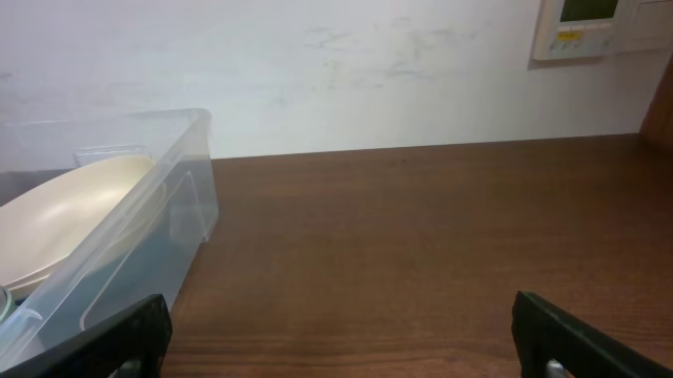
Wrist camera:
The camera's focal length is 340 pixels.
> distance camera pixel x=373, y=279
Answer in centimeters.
34.1cm.
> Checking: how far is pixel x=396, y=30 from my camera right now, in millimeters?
520mm.
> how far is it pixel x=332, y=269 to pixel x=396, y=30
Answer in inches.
14.9in.
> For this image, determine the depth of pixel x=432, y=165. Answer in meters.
0.552m.
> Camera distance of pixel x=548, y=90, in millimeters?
565mm.
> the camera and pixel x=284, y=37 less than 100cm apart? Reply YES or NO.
YES.
